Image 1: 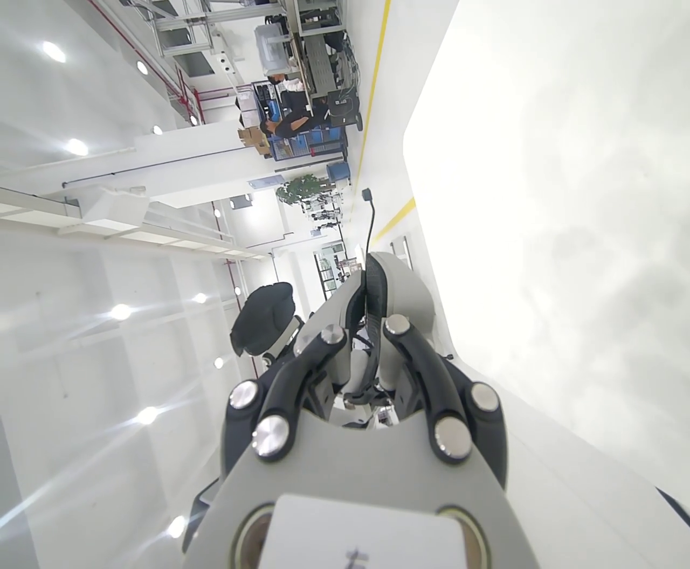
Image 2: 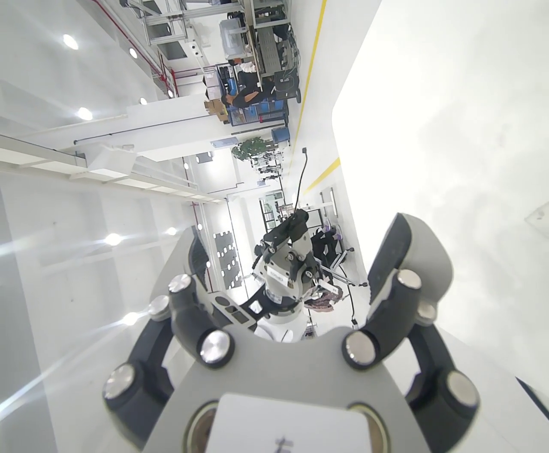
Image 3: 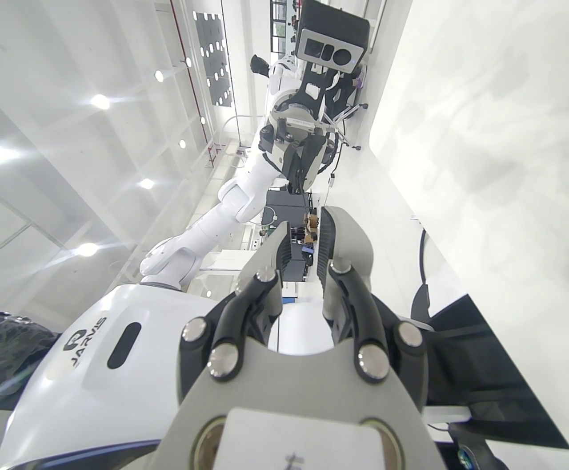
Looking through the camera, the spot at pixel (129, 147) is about 14.7 feet away.
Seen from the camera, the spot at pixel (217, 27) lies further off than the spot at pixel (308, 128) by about 17.2 feet.
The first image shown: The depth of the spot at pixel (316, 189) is 18.5 feet.
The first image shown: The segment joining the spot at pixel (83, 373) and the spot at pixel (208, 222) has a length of 13.5 feet.
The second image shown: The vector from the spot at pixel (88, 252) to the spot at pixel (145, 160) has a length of 8.6 feet.
